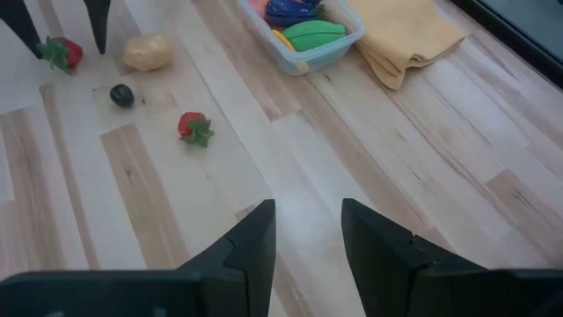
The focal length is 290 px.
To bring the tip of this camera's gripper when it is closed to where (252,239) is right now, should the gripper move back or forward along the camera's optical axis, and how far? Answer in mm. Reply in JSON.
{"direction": "back", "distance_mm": 38}

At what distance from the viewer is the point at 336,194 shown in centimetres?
30.7

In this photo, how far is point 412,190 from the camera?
316 millimetres

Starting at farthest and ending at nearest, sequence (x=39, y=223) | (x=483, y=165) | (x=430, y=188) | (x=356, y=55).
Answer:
(x=356, y=55) > (x=483, y=165) > (x=430, y=188) > (x=39, y=223)

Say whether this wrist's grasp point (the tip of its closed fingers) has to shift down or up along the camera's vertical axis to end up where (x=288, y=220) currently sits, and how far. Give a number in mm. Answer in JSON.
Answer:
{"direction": "down", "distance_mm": 42}

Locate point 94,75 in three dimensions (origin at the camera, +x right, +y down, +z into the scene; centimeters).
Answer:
(-23.4, -10.6, 35.3)

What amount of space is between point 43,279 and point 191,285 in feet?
0.060

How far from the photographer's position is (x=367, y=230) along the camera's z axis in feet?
0.261

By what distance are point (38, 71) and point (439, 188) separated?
0.498m

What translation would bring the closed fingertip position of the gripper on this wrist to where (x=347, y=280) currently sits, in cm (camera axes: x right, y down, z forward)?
(5.1, 9.4, 15.8)

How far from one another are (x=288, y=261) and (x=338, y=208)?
7.5 centimetres

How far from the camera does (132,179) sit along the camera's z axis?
29.5cm

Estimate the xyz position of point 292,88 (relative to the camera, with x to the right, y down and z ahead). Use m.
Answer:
(0.013, -0.093, 0.370)

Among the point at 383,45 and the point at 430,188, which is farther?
the point at 383,45

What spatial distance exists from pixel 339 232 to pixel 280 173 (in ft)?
0.287

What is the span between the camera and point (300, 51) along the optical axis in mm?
358

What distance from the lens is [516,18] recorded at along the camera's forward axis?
1.503 ft

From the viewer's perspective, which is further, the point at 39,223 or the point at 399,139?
the point at 399,139

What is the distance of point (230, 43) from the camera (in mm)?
399

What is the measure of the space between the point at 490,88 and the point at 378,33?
0.184m

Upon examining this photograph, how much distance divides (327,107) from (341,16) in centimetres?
12.7

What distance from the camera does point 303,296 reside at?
258mm

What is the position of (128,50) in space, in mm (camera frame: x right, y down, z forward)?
(-183, -131, 338)

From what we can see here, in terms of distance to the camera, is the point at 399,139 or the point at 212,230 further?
the point at 399,139

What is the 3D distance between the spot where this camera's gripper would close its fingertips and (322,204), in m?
0.195

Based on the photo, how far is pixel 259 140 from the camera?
12.97 inches

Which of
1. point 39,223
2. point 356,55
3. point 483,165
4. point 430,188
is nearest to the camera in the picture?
point 39,223
